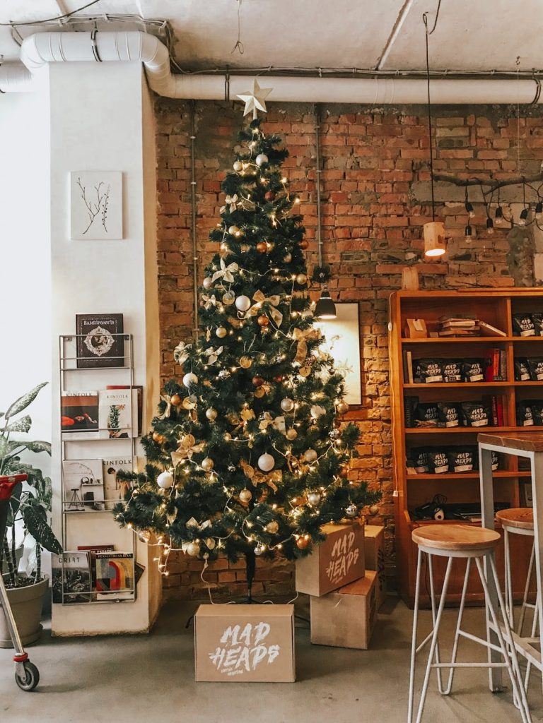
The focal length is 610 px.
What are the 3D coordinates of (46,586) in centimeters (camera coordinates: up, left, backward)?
(-127, 127, -345)

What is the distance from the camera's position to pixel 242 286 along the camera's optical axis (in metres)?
3.20

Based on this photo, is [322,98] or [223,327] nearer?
[223,327]

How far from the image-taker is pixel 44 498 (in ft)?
11.5

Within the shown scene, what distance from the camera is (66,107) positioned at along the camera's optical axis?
11.7 ft

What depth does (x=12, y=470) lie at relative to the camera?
3490 millimetres

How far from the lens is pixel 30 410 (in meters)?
3.90

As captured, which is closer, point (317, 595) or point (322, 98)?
point (317, 595)

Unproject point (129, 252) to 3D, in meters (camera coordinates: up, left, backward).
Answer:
(0.64, 0.83, -3.55)

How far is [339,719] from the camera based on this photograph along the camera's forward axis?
97.7 inches

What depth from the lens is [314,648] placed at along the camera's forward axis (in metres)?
3.17

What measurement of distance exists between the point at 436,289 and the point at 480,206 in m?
0.68

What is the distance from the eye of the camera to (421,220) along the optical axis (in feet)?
14.1

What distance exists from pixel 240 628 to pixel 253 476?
2.30ft

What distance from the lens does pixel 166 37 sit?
3.62 meters

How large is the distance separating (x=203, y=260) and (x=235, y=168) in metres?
0.99

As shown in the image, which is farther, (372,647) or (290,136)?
(290,136)

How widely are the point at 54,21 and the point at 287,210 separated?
1764mm

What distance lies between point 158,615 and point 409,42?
3844mm

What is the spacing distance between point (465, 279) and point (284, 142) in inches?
62.7

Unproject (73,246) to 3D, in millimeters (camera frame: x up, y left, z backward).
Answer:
(671, 1151, -3535)
